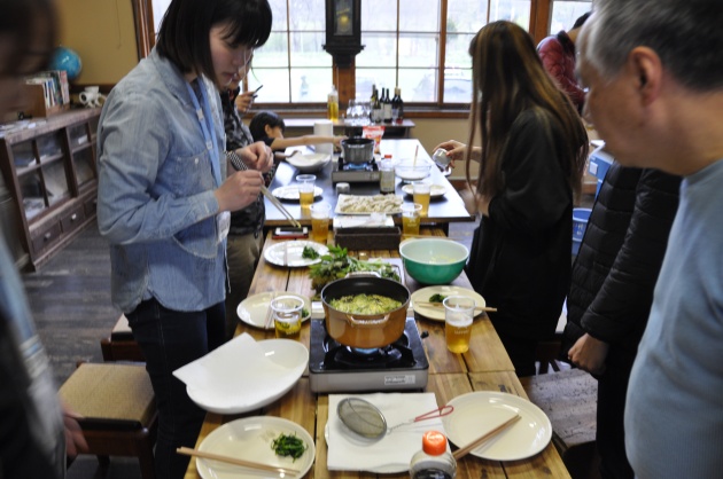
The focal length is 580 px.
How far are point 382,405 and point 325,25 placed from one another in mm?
5185

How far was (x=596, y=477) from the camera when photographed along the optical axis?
1844 millimetres

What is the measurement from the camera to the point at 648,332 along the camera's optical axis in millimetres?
975

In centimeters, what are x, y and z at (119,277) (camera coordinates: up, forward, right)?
(-11, 162, -67)

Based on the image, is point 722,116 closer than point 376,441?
Yes

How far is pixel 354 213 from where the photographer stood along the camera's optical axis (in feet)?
8.30

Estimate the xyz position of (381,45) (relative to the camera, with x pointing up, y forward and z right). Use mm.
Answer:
(2005, 5988, 207)

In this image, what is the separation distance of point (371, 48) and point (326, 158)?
290 centimetres

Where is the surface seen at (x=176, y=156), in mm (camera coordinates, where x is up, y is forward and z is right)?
(221, 1544, -493)

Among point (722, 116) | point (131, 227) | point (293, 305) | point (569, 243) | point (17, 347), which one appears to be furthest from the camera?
point (569, 243)

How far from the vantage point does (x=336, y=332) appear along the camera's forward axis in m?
1.34

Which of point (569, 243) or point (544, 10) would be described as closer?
point (569, 243)

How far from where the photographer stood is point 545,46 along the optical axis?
4230mm

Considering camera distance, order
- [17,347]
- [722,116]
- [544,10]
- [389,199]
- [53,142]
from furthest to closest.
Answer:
[544,10] > [53,142] > [389,199] > [722,116] > [17,347]

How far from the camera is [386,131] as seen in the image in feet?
18.4

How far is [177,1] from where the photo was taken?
1.52 m

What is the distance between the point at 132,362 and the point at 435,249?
138cm

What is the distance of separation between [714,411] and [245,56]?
4.56ft

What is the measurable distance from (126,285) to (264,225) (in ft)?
3.23

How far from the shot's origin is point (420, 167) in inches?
129

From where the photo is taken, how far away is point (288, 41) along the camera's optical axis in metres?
5.92

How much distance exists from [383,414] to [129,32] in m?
5.48

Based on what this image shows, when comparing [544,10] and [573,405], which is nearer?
[573,405]
